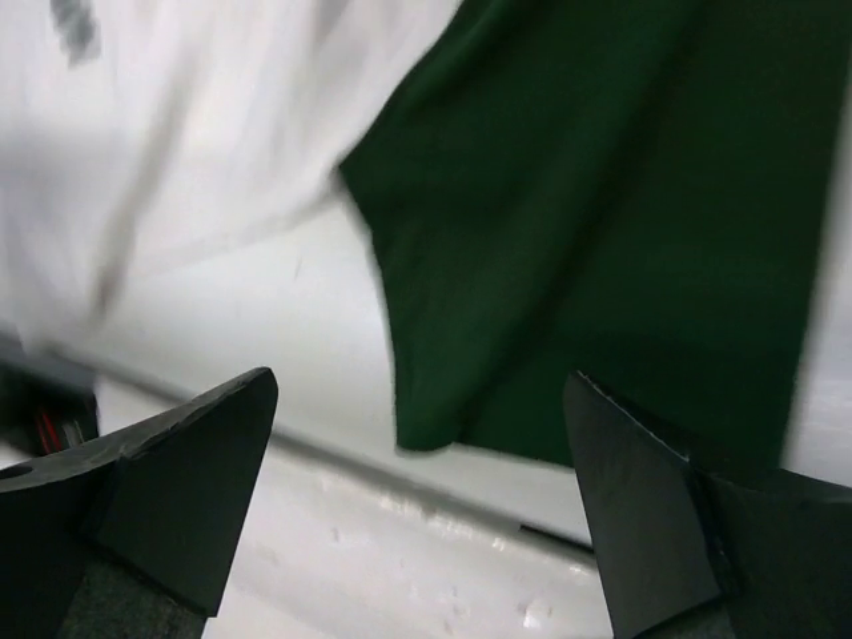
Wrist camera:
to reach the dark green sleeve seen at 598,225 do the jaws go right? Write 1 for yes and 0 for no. 1
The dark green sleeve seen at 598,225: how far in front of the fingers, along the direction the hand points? Approximately 3.4 in
